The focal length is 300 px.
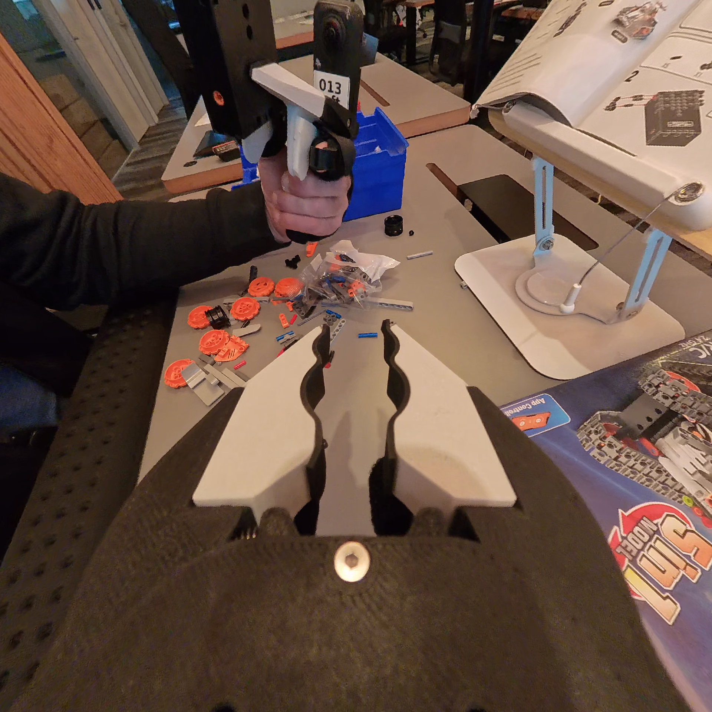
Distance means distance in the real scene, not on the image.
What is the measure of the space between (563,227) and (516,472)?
1.698 feet

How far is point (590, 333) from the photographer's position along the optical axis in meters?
0.328

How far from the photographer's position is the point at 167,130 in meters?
3.856

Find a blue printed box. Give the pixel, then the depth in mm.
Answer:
[635,462], 198 mm

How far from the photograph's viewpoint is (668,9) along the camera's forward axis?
202 millimetres

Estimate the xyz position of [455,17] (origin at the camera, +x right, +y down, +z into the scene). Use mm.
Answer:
(632, -2149, 1897)

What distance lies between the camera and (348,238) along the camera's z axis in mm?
511

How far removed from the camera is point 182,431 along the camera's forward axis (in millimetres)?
331

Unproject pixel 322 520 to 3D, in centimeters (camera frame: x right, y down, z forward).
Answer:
(-2.9, 14.3, 25.9)

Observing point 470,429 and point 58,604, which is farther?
point 58,604

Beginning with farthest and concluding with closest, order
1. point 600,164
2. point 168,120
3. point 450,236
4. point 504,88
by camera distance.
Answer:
point 168,120
point 450,236
point 504,88
point 600,164

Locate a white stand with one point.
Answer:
(559, 308)

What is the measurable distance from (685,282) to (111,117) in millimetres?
5011

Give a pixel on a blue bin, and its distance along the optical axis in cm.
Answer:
[377, 165], 47.0 cm

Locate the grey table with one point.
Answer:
(443, 339)

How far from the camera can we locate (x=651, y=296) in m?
0.350

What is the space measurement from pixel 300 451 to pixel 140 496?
3.4 cm

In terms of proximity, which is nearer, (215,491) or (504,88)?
(215,491)

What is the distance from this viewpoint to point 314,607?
44 millimetres

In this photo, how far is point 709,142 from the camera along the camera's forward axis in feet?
0.583

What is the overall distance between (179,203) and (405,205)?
366 mm
